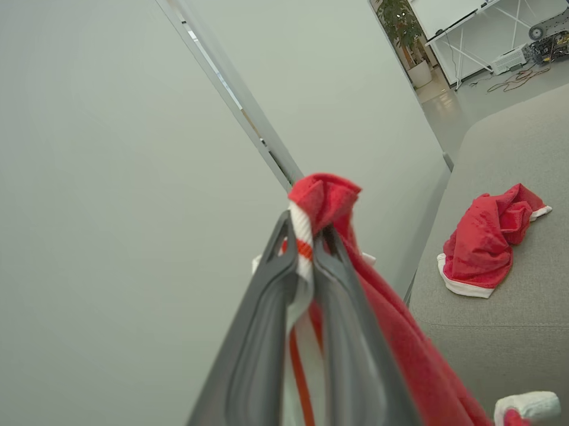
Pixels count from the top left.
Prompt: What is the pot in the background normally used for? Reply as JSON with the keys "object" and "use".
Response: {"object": "pot", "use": "holding soil and a growing plant"}

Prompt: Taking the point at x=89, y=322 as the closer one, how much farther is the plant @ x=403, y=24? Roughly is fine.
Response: approx. 128 inches

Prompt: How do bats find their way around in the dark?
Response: Many bats use echolocation, making high-pitched sounds and listening for the echoes.

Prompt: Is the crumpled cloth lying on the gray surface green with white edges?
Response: No, the crumpled cloth is red with white edges.

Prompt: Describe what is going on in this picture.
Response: A gray two-fingered gripper is holding up a piece of red fabric with white and orange trim. Another red cloth with white edges lies crumpled on a gray padded surface to the right. Behind them are pale panels, and a potted plant and some equipment and cables can be seen in the background.

